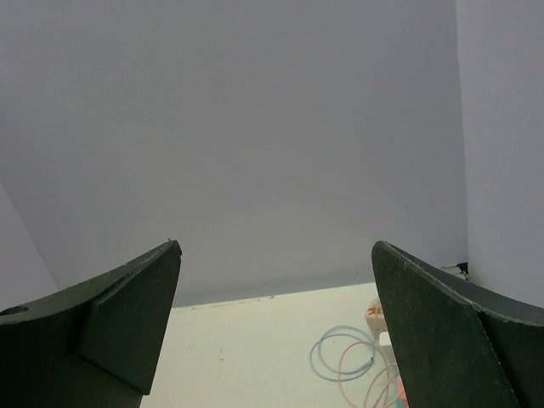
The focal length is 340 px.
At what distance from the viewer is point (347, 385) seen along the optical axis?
0.597 m

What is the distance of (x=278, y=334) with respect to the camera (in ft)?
2.489

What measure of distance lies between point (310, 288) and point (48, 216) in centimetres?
76.4

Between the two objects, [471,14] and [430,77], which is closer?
[471,14]

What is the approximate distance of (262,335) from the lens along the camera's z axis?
768 mm

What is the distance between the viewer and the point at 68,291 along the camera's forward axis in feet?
0.290

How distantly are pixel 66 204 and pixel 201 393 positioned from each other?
62.7 centimetres

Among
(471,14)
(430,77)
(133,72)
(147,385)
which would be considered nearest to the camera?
(147,385)

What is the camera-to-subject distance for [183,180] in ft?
2.755

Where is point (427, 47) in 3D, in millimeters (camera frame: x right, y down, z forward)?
(295, -323, 659)

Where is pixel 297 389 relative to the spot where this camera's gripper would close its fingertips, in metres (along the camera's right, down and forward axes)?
(0.037, 0.316, 0.464)

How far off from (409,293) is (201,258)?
2.837ft

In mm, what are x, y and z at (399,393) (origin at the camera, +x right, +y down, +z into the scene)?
(204, 310, 558)

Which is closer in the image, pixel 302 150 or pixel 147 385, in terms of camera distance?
pixel 147 385

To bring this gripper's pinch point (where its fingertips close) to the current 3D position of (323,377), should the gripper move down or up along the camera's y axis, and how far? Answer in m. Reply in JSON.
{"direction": "down", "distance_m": 0.299}

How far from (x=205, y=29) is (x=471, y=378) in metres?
0.771

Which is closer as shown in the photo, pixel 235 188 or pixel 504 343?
pixel 504 343

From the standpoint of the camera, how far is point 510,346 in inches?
2.49

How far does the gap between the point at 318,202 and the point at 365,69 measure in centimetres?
31.4

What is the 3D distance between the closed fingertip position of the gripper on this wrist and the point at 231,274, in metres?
0.812

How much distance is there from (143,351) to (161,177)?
2.585ft

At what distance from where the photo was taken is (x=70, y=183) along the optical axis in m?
0.884

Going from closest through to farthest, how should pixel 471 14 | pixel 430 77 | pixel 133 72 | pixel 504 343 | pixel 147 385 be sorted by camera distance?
pixel 504 343 → pixel 147 385 → pixel 471 14 → pixel 430 77 → pixel 133 72

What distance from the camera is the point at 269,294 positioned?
0.938 meters

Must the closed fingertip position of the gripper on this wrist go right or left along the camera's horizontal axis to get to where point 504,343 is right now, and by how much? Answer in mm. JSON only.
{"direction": "right", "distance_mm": 46}

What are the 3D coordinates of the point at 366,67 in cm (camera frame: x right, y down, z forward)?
(18.2, -29.3, 68.7)

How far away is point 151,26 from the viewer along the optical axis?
2.313ft
